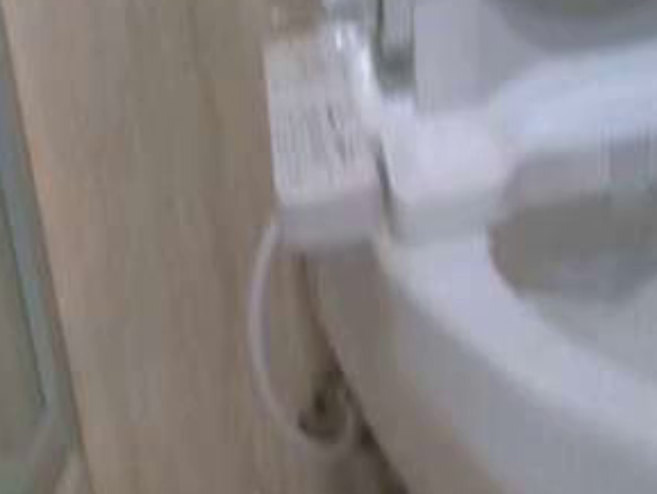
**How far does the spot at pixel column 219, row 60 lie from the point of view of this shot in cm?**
About 89.4 cm

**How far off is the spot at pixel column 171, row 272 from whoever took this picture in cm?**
About 92.6 cm

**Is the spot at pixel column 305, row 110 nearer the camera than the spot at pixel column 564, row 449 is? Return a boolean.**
False

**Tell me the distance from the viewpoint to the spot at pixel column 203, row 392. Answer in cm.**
About 95.7 cm

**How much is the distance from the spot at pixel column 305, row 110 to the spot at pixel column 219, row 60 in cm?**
About 36.9 cm

